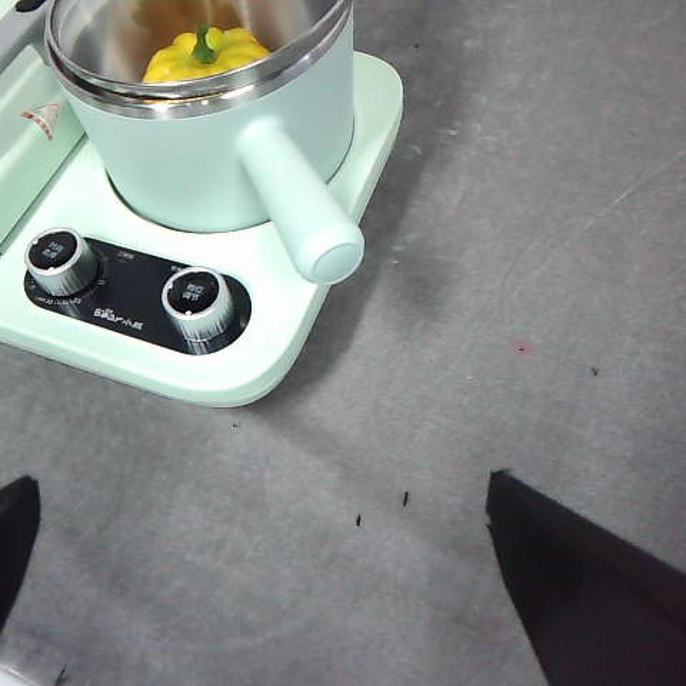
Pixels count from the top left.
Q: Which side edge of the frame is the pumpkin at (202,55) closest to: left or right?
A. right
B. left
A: B
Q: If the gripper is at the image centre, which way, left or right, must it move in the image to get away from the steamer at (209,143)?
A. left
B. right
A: B
